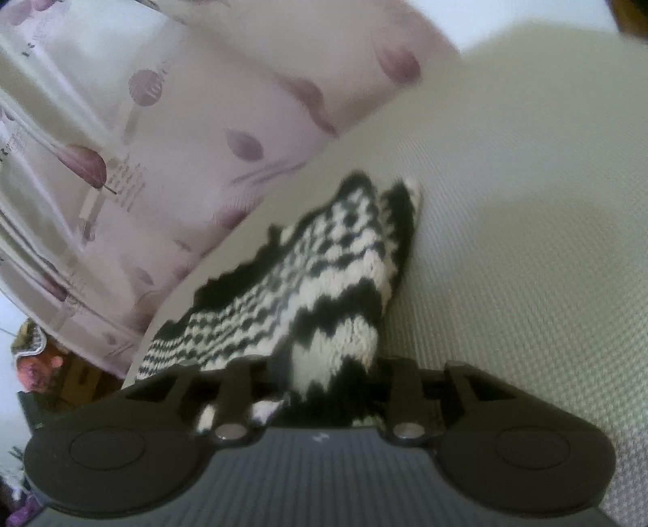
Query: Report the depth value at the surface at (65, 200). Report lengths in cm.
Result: I'd say 56.8 centimeters.
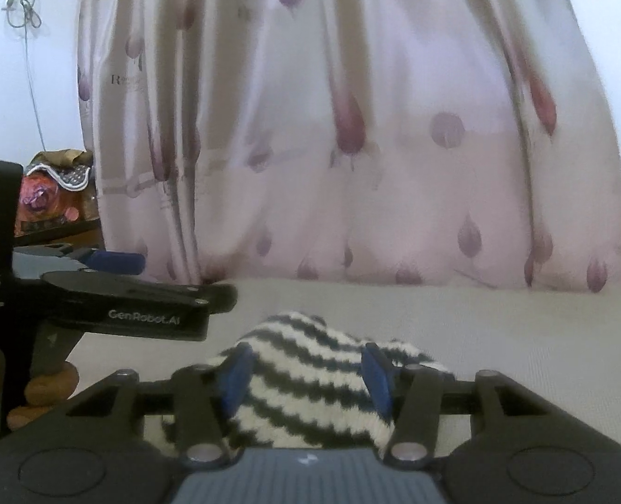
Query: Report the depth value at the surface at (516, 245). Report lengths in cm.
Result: I'd say 60.6 centimeters.
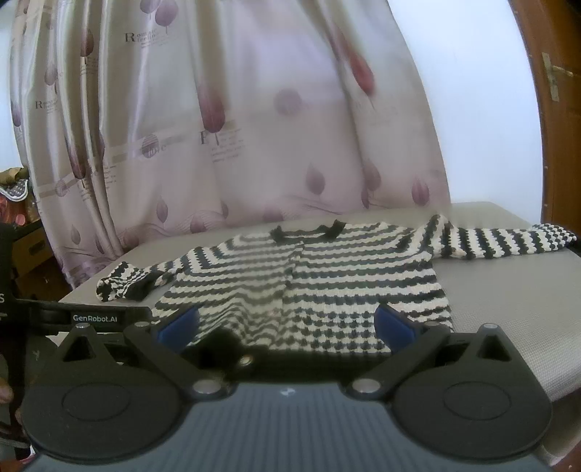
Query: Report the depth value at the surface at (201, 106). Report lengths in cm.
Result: I'd say 61.6 centimeters.
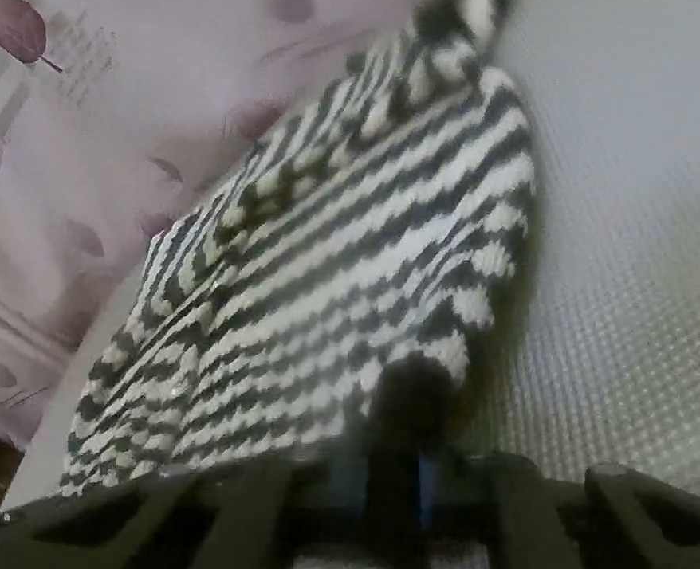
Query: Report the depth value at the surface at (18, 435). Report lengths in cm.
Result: I'd say 118.4 centimeters.
